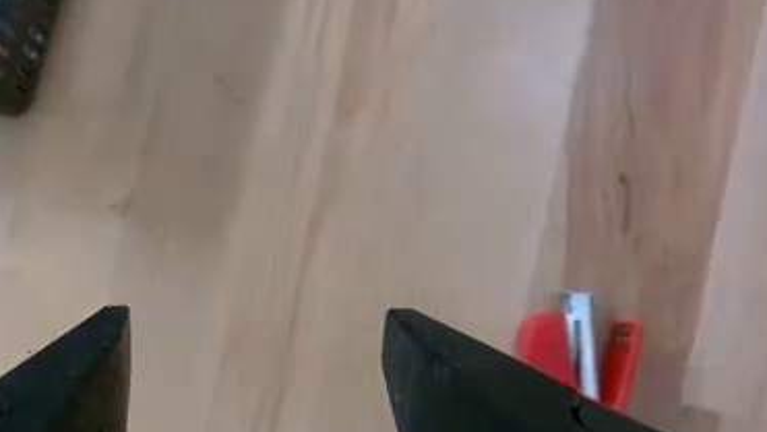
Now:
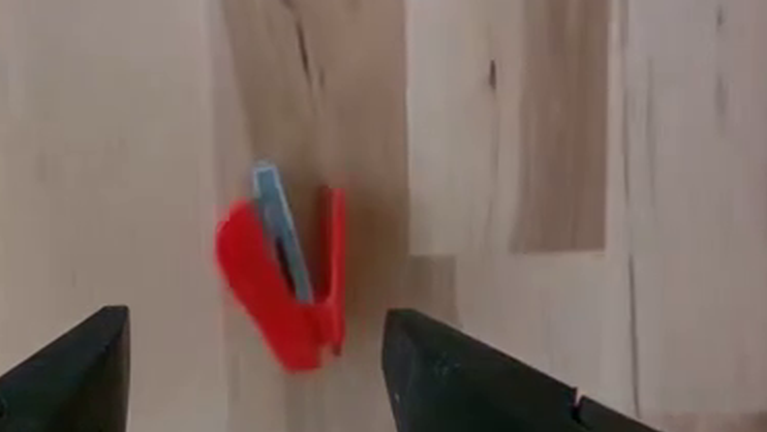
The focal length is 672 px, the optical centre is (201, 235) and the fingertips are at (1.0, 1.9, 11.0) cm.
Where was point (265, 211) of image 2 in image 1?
[567, 325]
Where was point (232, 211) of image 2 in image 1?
[536, 315]
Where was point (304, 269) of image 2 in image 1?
[593, 381]
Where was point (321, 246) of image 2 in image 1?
[608, 372]
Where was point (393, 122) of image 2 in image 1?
[691, 293]
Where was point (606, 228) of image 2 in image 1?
out of view
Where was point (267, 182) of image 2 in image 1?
[575, 304]
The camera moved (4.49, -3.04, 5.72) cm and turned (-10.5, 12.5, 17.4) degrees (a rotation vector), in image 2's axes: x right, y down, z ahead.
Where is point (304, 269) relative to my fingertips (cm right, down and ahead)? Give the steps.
In image 1: (593, 381)
Lens distortion: small
With the camera's turn undone = (593, 381) rotated by (10.5, -12.5, -17.4) degrees = (420, 159)
Shift in x = 420 - 304 = 116 px
Pixels from centre = 420 - 201 = 219 px
Depth = (focal length * move right - pixels from centre * move ahead) / shift = (672 * 4.49 - 219 * 5.72) / 116 = (3017.28 - 1252.68) / 116 = 1764.6 / 116 = 15.2 cm
Right of the camera = (x - centre x) * depth / focal length = (304 - 201) * 15.2 / 672 = 2.3 cm
Down from the camera = (y - centre y) * depth / focal length = (269 - 235) * 15.2 / 672 = 0.8 cm
From the fingertips = (right, down, depth) - fingertips = (2.3, 0.8, 15.2) - (1.0, 1.9, 11.0) = (1.3, -1.1, 4.2) cm
Would closing now pinch that exact spot? no
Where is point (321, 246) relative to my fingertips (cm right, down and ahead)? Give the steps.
In image 1: (608, 372)
Lens distortion: small
With the camera's turn undone = (608, 372) rotated by (10.5, -12.5, -17.4) degrees = (431, 148)
Shift in x = 431 - 321 = 110 px
Pixels from centre = 431 - 201 = 230 px
Depth = (focal length * move right - pixels from centre * move ahead) / shift = (672 * 4.49 - 230 * 5.72) / 110 = (3017.28 - 1315.6) / 110 = 1701.68 / 110 = 15.5 cm
Right of the camera = (x - centre x) * depth / focal length = (321 - 201) * 15.5 / 672 = 2.8 cm
Down from the camera = (y - centre y) * depth / focal length = (246 - 235) * 15.5 / 672 = 0.3 cm
From the fingertips = (right, down, depth) - fingertips = (2.8, 0.3, 15.5) - (1.0, 1.9, 11.0) = (1.8, -1.6, 4.5) cm
Would closing now pinch that exact spot? no
